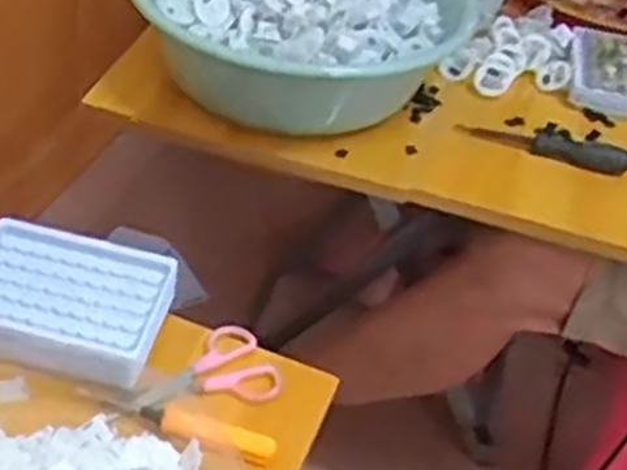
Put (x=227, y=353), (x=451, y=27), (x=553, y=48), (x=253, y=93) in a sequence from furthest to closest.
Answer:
(x=553, y=48) → (x=451, y=27) → (x=253, y=93) → (x=227, y=353)

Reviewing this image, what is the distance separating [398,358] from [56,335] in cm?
49.9

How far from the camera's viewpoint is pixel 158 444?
54.2cm

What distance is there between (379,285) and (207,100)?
0.661 m

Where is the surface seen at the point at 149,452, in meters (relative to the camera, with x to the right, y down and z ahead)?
(-0.095, 0.126, 0.536)

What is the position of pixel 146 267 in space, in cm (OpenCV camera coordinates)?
(-11.2, 2.2, 62.5)

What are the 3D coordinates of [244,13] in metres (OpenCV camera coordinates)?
(-0.060, -0.191, 0.815)

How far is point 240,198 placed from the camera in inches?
50.89

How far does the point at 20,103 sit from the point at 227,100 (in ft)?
1.807

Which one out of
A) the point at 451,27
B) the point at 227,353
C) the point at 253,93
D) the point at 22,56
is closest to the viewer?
the point at 227,353

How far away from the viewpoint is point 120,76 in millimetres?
808

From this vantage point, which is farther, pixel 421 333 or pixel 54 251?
pixel 421 333

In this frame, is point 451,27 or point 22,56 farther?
point 22,56

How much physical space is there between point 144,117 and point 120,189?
51.7 cm

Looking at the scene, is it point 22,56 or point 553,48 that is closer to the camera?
point 553,48

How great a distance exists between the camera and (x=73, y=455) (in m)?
0.519

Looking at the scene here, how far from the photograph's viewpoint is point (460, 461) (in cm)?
120.3

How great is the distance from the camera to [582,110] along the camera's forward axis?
36.40 inches

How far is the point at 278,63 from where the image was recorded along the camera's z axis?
755 mm

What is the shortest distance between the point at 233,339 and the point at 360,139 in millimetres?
263

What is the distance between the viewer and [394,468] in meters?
1.175

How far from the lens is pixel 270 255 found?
4.404 feet

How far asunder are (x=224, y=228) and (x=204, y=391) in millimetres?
752
